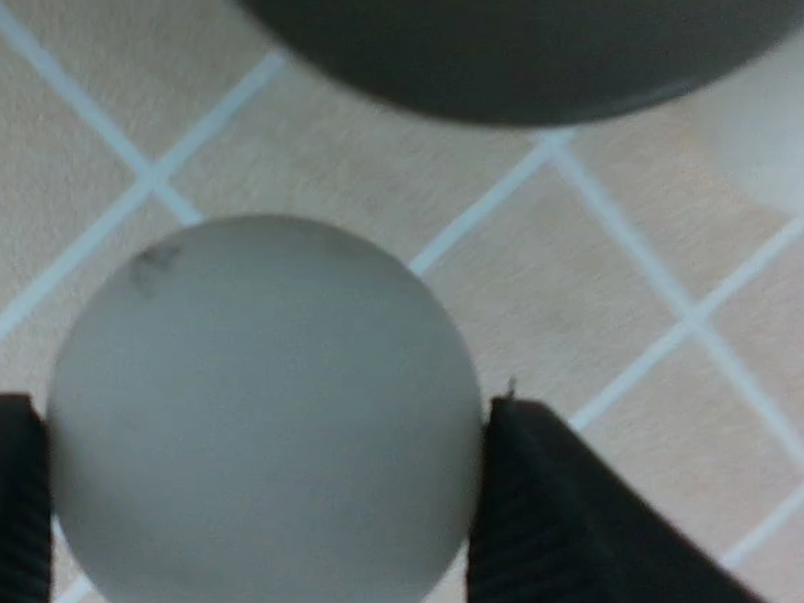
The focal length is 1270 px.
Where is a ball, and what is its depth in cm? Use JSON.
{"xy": [263, 410], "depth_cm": 10.0}
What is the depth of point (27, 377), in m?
0.185
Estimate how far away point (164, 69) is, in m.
0.174
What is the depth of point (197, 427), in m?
0.100
